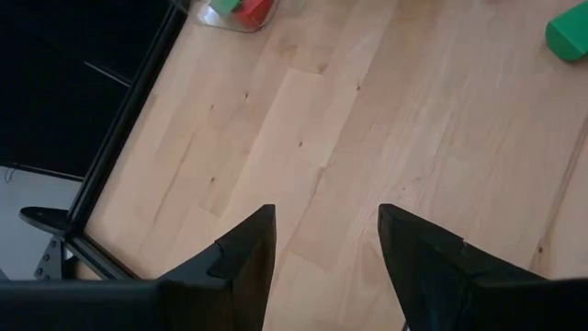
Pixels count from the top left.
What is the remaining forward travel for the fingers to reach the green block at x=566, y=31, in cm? approx. 16.8 cm
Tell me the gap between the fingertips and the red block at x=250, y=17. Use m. approx. 0.345 m
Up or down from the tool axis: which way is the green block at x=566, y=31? up
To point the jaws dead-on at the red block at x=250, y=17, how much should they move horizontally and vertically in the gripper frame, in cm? left: 7.0 cm, up: 10.8 cm
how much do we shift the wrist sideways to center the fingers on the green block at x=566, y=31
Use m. right: 0.208 m
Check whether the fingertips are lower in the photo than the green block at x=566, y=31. yes
